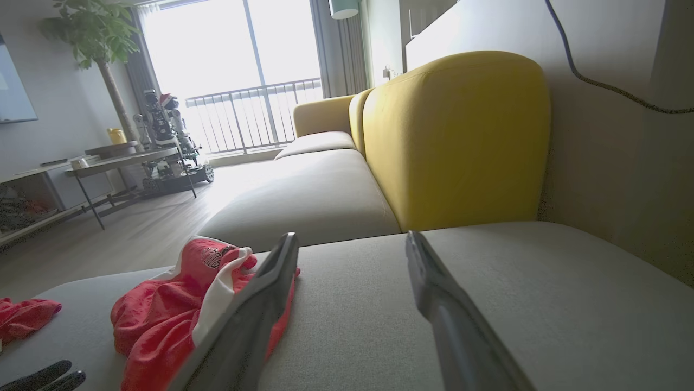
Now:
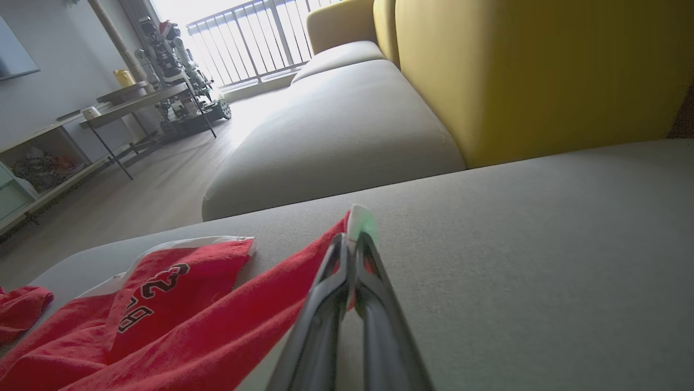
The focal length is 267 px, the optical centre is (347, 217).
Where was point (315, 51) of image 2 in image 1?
[298, 134]
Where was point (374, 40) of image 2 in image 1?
[348, 132]
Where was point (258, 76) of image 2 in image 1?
[244, 148]
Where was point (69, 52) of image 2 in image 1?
[69, 107]
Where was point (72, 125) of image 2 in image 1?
[57, 172]
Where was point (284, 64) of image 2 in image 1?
[269, 141]
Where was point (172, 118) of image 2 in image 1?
[155, 176]
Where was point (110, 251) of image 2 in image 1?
[109, 279]
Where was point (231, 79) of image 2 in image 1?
[218, 148]
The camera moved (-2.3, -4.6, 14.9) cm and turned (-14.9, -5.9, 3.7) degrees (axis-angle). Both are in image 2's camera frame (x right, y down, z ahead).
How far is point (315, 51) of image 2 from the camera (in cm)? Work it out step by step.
Match in image 1: (298, 134)
Lens distortion: small
With the camera's turn undone = (298, 134) rotated by (14.9, 5.9, -3.7) degrees = (314, 54)
Parallax in y = 54 - 51 = 3 px, too small to triangulate
Depth ≈ 245.7 cm
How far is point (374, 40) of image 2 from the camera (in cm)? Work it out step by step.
Match in image 1: (348, 132)
Lens distortion: small
With the camera's turn undone = (348, 132) rotated by (14.9, 5.9, -3.7) degrees = (369, 45)
Parallax in x = 369 - 374 = -5 px, too small to triangulate
Depth ≈ 230.1 cm
